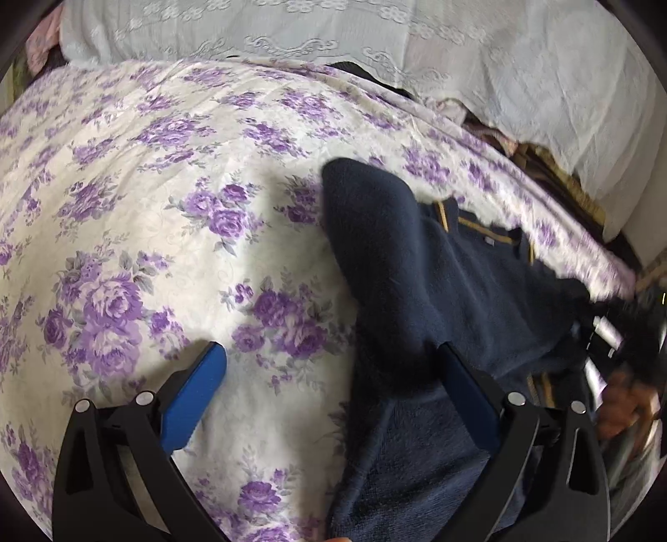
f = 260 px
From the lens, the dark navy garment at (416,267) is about 12.8 centimetres away.
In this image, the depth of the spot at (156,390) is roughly 7.5 centimetres.
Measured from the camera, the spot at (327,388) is 11.0 centimetres away.
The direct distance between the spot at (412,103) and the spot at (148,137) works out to 35.5 centimetres.
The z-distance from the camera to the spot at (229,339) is 10.7 centimetres.
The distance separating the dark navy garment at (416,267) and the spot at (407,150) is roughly 21.2 centimetres.
